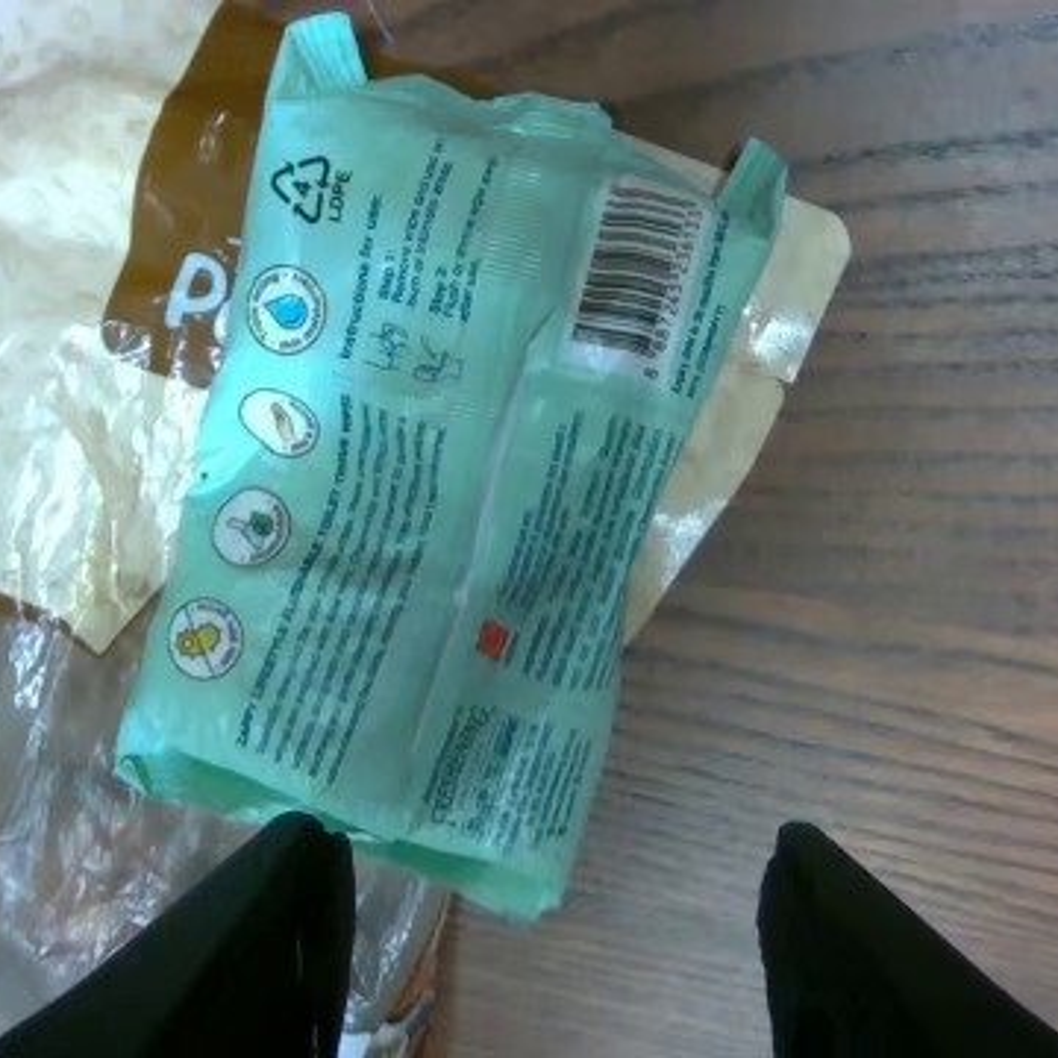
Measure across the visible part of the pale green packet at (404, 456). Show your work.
Real size ≈ 6.9 cm
Endpoints: (212, 395), (641, 531)
Apparent size = sqrt((641 - 212)^2 + (531 - 395)^2) = 450 px
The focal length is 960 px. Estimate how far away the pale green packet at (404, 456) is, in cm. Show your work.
Depth = focal length * real size / apparent size = 960 * 6.9 / 450 = 14.7 cm
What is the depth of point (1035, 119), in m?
0.143
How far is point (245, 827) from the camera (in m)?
0.170
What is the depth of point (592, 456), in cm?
14.2
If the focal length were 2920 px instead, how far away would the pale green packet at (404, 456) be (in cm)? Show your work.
Depth = focal length * real size / apparent size = 2920 * 6.9 / 450 = 44.8 cm
